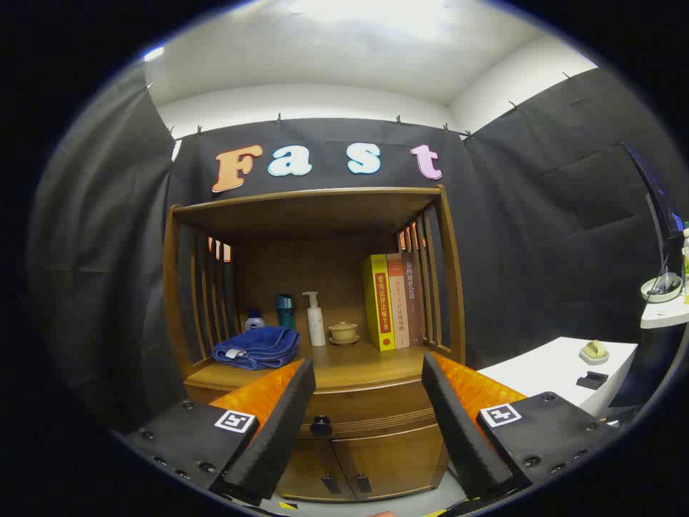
In camera coordinates, the white table near x=547, y=370 has a depth of 38.2 centimeters.
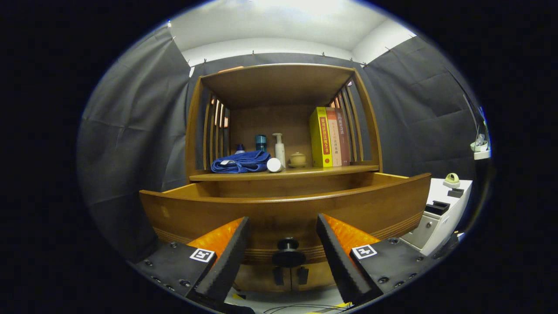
In camera coordinates, pixel x=281, y=114 has a depth of 72.2 centimeters.
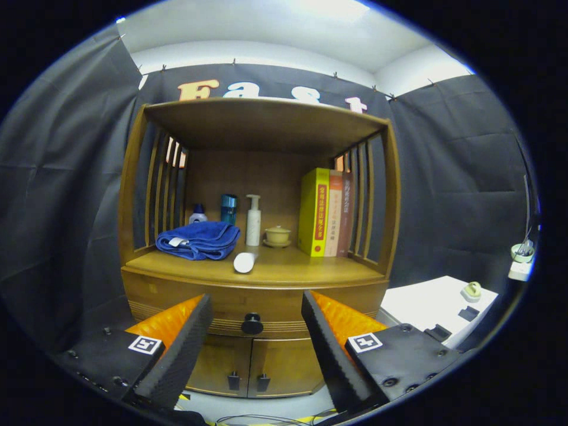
In camera coordinates, the white pump bottle near x=253, y=220 has a depth of 67.4 centimeters.
